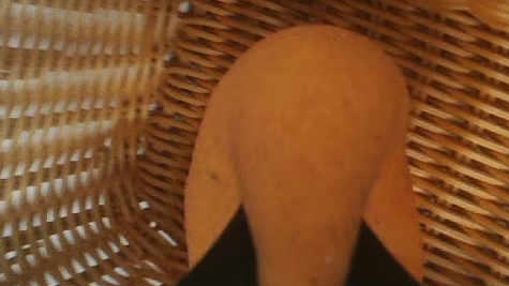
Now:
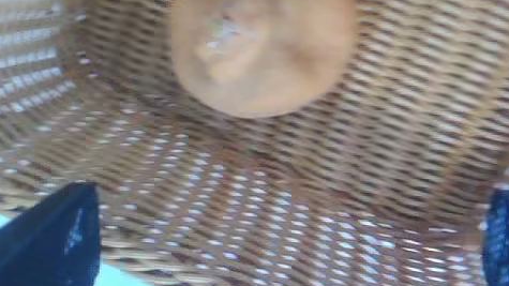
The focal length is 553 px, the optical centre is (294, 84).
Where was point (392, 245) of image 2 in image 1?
out of view
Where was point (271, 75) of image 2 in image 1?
hidden
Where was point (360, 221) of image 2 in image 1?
out of view
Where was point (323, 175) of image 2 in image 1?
out of view
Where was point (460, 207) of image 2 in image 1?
out of view
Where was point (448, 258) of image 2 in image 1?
out of view
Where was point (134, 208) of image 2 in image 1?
out of view
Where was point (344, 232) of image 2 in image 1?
out of view
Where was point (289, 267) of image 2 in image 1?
out of view
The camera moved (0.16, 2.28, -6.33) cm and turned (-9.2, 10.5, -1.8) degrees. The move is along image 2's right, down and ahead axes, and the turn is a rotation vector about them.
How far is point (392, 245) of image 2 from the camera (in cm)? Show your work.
Match in image 1: out of view, so can't triangulate
Depth ≈ 26.1 cm
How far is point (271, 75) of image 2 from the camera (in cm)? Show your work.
Match in image 1: hidden, so can't triangulate
Depth ≈ 21.8 cm
